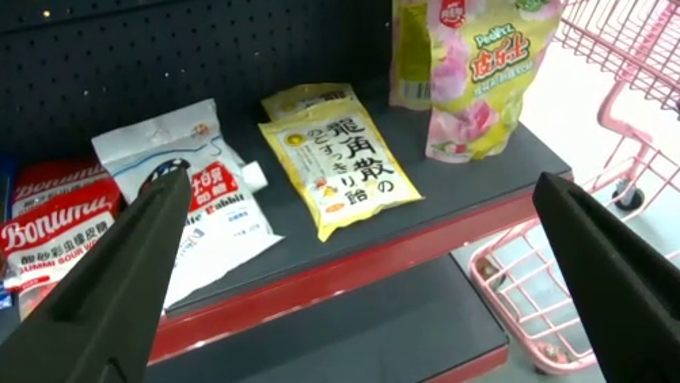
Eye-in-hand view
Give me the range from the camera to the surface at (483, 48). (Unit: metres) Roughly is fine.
0.49 m

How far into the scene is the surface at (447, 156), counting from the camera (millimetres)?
567 mm

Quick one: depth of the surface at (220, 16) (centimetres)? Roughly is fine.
54 cm

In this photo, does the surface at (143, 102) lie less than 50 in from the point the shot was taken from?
yes

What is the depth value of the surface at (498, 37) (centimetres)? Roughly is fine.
49 cm

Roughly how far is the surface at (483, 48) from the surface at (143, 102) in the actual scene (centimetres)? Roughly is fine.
42 cm

